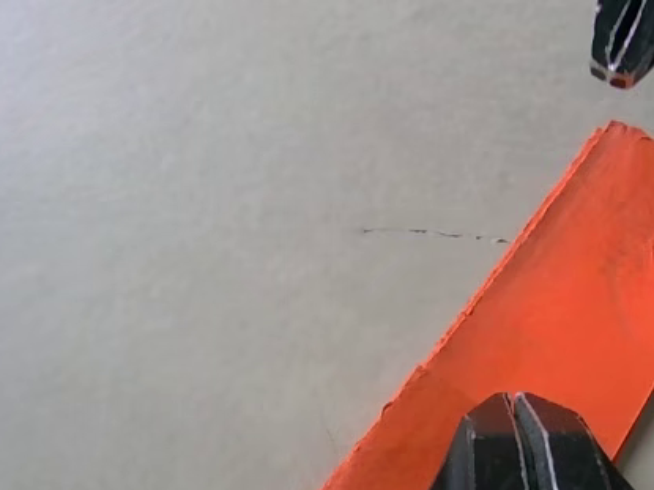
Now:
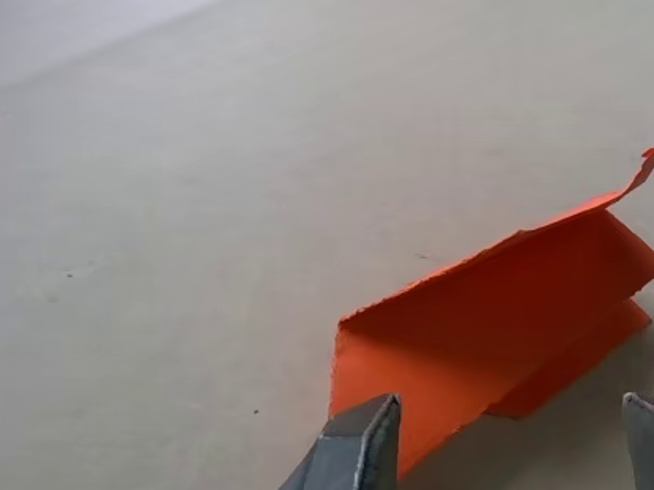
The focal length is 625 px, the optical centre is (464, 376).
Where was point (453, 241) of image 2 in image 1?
[403, 180]
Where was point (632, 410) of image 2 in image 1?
on the gripper
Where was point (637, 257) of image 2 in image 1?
moved
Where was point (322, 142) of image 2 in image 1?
[152, 89]
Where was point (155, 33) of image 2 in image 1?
out of view
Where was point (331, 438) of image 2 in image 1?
on the gripper
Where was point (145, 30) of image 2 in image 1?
out of view
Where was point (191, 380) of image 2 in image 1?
out of view
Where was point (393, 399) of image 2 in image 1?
on the gripper
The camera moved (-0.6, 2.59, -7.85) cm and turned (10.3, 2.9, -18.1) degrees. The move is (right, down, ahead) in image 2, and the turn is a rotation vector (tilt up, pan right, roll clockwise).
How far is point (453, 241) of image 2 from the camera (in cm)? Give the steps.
Match in image 1: (403, 180)
Lens distortion: small
Without the rotation = (403, 180) rotated by (-10.3, -2.9, 18.1) degrees = (419, 282)
Shift in y = 282 − 241 = 41 px
Pixels from centre = 282 − 376 = -94 px
Depth = (focal length × move down − pixels from centre × move ahead) ÷ shift = (625 × 2.59 − (-94) × (-7.85)) ÷ 41 = (1618.75 − 737.9) ÷ 41 = 880.85 ÷ 41 = 21.5 cm
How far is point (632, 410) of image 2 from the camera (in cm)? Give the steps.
Match in image 1: it moves with the camera, so can't triangulate
Depth ≈ 9.8 cm
